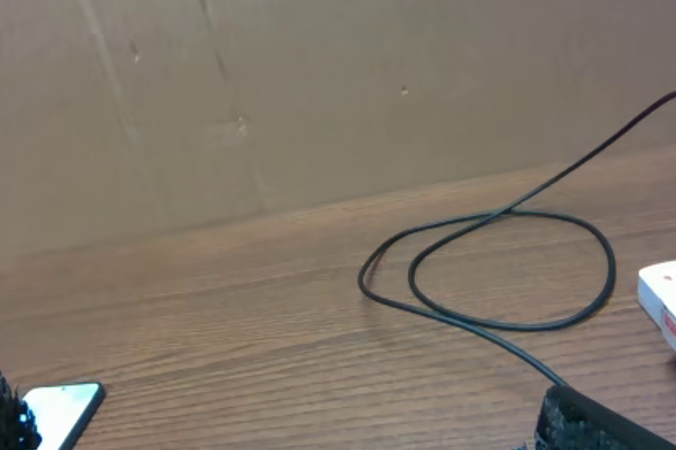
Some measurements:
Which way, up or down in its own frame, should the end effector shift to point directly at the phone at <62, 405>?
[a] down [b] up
a
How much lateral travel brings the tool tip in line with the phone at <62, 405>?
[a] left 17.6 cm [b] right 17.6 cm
a
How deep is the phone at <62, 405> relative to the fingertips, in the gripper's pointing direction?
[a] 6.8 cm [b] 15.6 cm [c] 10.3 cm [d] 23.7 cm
d
